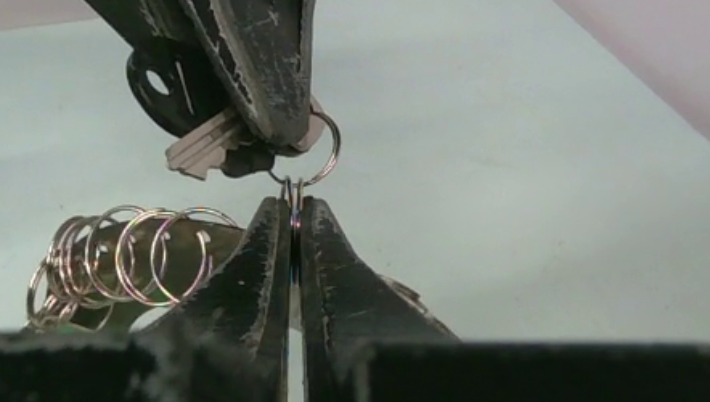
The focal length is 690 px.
Input: Estimate how far the surface at (277, 0) lies from the surface at (71, 208) in the physical scene. [cm] Reply in plain English.
Output: Roughly 40.4 centimetres in a straight line.
Input: Range to the surface at (591, 299)? [cm] Reply in plain English.
Output: I'd say 51.1 centimetres.
Input: Of the surface at (71, 208) and the surface at (484, 28), which has the smaller depth? Reply in plain English.
Output: The surface at (71, 208) is nearer the lens.
Input: Depth reading at the surface at (277, 0)? [cm] Reply in plain English.
Output: 14.8 centimetres, roughly.
Input: the depth at the surface at (224, 135)? [cm] Reply in plain English.
Output: About 12.9 centimetres.
Input: What's the distance between the surface at (224, 135) and the surface at (534, 81)? [cm] Reply in plain English.
Output: approx 60.2 centimetres
Input: What's the distance from my viewpoint to the surface at (534, 81)? [cm] Reply in plain English.
Output: 68.7 centimetres from the camera.
